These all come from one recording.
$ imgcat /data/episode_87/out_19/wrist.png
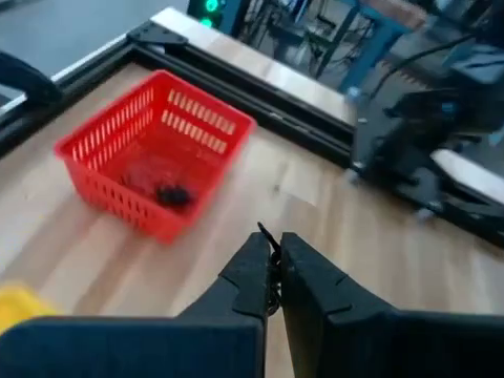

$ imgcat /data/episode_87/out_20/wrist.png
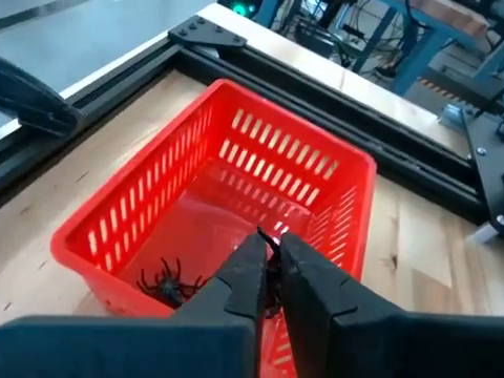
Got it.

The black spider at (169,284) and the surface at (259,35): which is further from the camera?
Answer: the surface at (259,35)
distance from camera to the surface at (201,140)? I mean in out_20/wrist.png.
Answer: approx. 22.2 cm
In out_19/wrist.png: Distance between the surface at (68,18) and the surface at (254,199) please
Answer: approx. 208.0 cm
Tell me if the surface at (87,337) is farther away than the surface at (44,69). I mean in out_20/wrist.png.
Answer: no
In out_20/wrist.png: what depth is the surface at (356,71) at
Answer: approx. 222.6 cm
